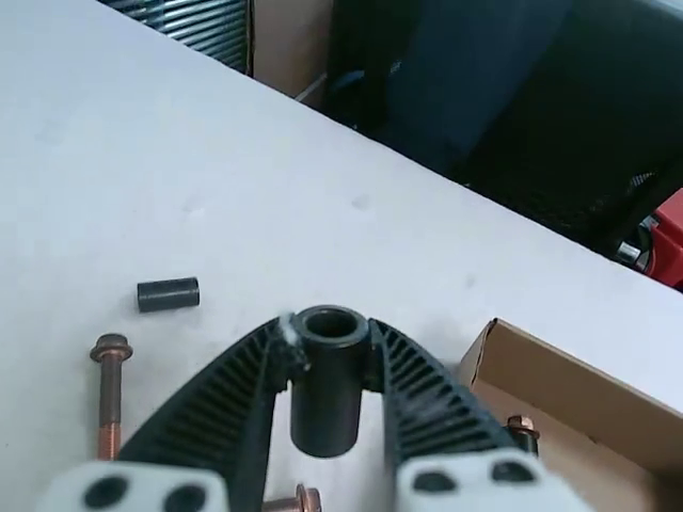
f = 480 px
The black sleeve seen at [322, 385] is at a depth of 12 centimeters.
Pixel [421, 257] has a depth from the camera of 39 centimeters.
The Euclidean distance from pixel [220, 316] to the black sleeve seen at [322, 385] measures 19 centimeters.
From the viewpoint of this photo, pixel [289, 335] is 12 centimeters away.
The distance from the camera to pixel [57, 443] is 23 centimeters.
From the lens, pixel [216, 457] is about 8 centimeters away.
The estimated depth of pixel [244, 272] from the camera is 33 centimeters.
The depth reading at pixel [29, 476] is 22 centimeters.
